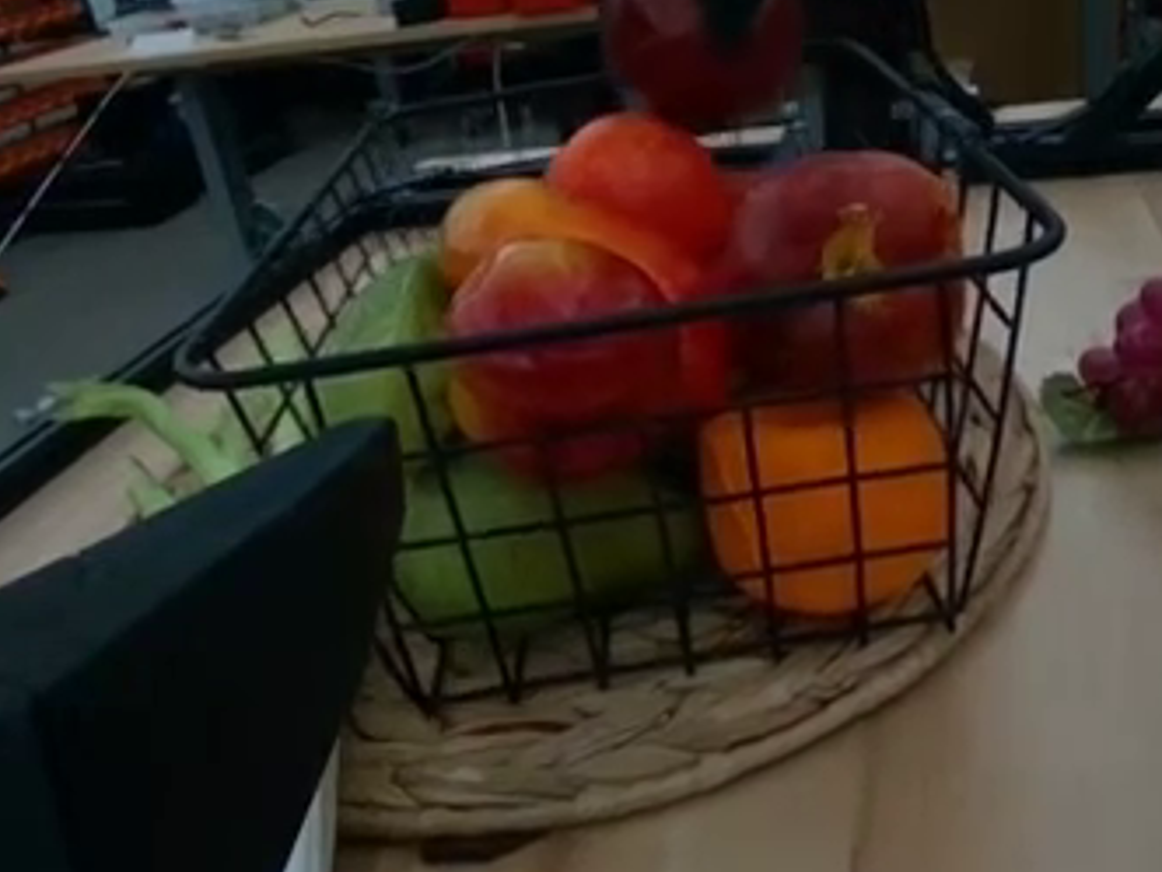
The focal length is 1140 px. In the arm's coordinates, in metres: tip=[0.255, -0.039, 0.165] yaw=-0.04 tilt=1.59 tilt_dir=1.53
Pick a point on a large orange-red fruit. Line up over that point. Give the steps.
Large orange-red fruit: pixel (635, 169)
Going straight down, the gripper lands: below the picture
Gap right in the picture ≈ -0.041 m
Gap up in the picture ≈ 0.250 m
Picture right, in the arm's axes = (cos(yaw), sin(yaw)) = (cos(-0.04), sin(-0.04)) = (0.999, -0.040)
Picture up, in the arm's axes = (-sin(yaw), cos(yaw)) = (0.040, 0.999)
Move = gap right × picture right + gap up × picture up = -0.041 × (0.999, -0.040) + 0.250 × (0.040, 0.999) = (-0.031, 0.251) m
New position = tip + move = (0.255, -0.039) + (-0.031, 0.251) = (0.224, 0.212) m
Distance to move = √((-0.031)² + 0.251²) = 0.253 m
Lined up to begin with (within 0.02 m)? 0.253 ≥ 0.02, so no
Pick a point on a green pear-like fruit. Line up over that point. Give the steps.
Green pear-like fruit: pixel (512, 534)
Going straight down, the gripper lands: below the picture
Gap right in the picture ≈ -0.077 m
Gap up in the picture ≈ 0.171 m
Picture right, in the arm's axes = (cos(yaw), sin(yaw)) = (cos(-0.04), sin(-0.04)) = (0.999, -0.040)
Picture up, in the arm's axes = (-sin(yaw), cos(yaw)) = (0.040, 0.999)
Move = gap right × picture right + gap up × picture up = -0.077 × (0.999, -0.040) + 0.171 × (0.040, 0.999) = (-0.070, 0.174) m
New position = tip + move = (0.255, -0.039) + (-0.070, 0.174) = (0.185, 0.135) m
Distance to move = √((-0.070)² + 0.174²) = 0.188 m
Lined up to begin with (within 0.02 m)? 0.188 ≥ 0.02, so no
